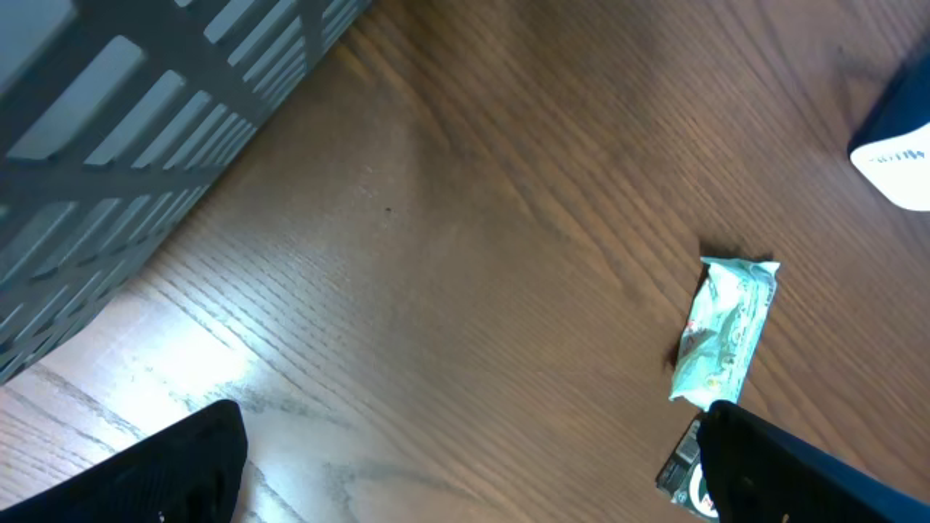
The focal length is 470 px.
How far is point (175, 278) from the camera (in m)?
0.272
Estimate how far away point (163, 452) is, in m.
0.074
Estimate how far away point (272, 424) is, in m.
0.295
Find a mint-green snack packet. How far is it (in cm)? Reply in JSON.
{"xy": [734, 297], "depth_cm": 33.2}
